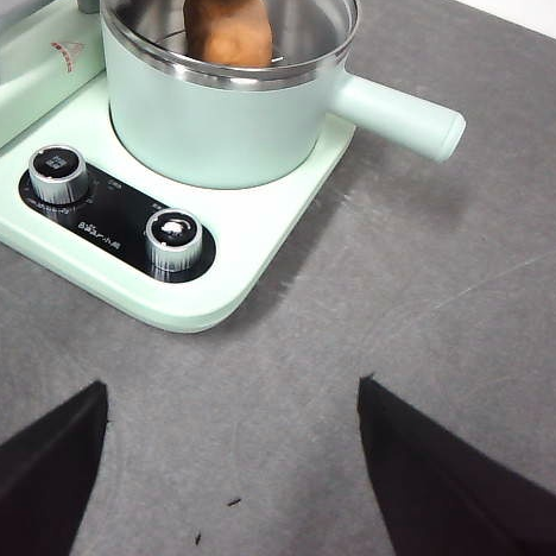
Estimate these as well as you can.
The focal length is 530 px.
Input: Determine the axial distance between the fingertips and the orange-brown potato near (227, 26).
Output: 24.9 cm
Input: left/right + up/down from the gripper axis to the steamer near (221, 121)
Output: 0.6 cm to the left / 3.9 cm up
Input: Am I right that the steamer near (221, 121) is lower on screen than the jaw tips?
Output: No
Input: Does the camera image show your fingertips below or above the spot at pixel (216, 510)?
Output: Above
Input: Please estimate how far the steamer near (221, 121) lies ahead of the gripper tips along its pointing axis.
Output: 21.6 cm
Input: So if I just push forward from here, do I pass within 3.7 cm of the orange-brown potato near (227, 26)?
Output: No
